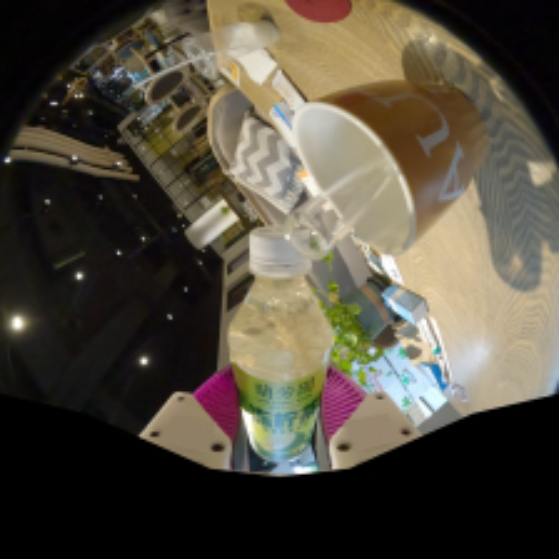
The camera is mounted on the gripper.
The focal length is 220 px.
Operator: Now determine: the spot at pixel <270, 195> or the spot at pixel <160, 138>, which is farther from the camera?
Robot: The spot at pixel <160, 138>.
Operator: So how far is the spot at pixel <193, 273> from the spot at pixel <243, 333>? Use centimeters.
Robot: Approximately 560 cm.
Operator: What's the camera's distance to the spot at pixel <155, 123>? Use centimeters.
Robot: 411 cm from the camera.
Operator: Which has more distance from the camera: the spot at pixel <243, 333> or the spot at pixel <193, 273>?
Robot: The more distant is the spot at pixel <193, 273>.
